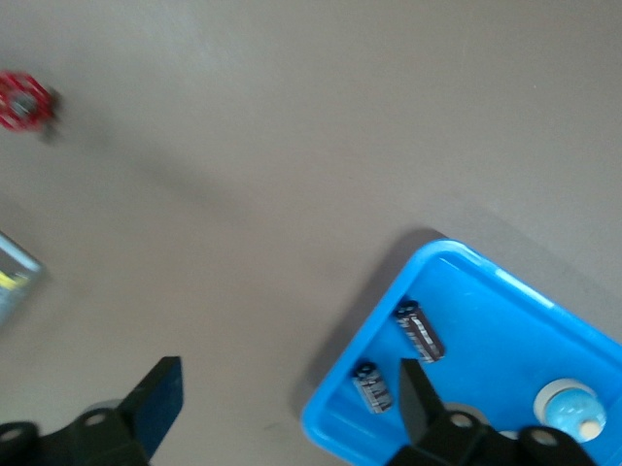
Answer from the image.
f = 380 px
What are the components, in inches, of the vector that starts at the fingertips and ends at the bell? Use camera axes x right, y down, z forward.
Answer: (11.1, 4.6, 8.9)
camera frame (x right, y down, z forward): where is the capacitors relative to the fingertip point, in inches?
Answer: (2.8, 3.6, 8.8)
